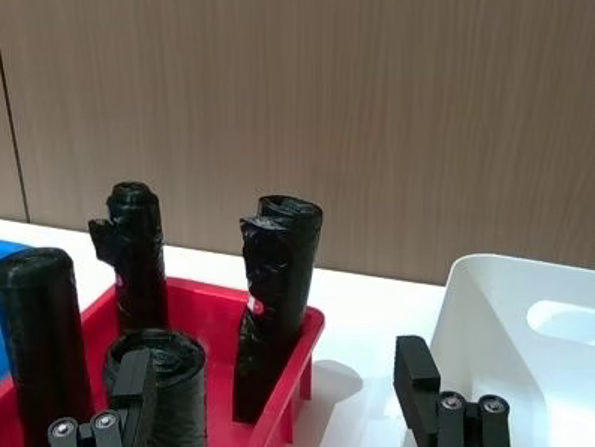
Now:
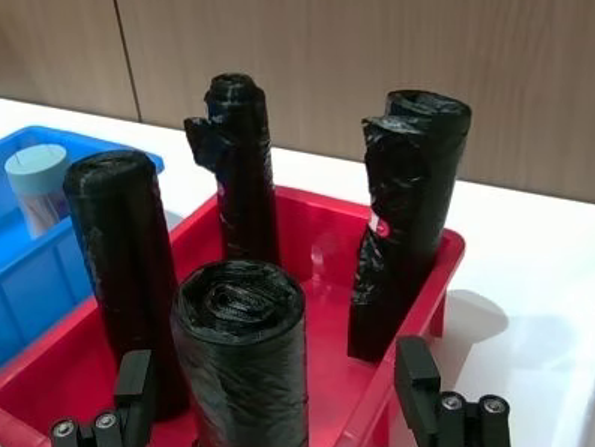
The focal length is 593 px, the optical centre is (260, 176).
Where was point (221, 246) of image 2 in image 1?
[117, 332]
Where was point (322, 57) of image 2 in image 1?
[202, 165]
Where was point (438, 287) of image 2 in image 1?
[304, 354]
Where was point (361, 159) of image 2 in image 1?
[239, 252]
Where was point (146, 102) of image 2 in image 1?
[35, 204]
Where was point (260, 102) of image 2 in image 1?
[154, 206]
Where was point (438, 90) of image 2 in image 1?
[297, 196]
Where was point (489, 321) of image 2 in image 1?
[347, 383]
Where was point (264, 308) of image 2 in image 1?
[174, 361]
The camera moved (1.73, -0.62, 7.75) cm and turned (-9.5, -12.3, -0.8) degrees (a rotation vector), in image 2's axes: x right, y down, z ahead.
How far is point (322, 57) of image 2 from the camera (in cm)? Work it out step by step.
Match in image 1: (202, 165)
Lens distortion: small
With the camera's turn undone = (202, 165) rotated by (9.5, 12.3, 0.8) degrees = (331, 65)
Parallax in x = 331 - 322 = 9 px, too small to triangulate
Estimated depth: about 56.9 cm
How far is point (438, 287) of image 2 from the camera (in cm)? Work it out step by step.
Match in image 1: (304, 354)
Lens distortion: small
With the camera's turn undone = (304, 354) rotated by (9.5, 12.3, 0.8) degrees = (431, 257)
Parallax in y = 257 - 287 = -30 px
Pixels from centre = 257 - 176 = 81 px
Depth = (focal length * move down - pixels from centre * move ahead) / parallax = (593 * (-0.62) - 81 * 7.75) / (-30) = (-367.66 - 627.75) / (-30) = -995.41 / (-30) = 33.2 cm
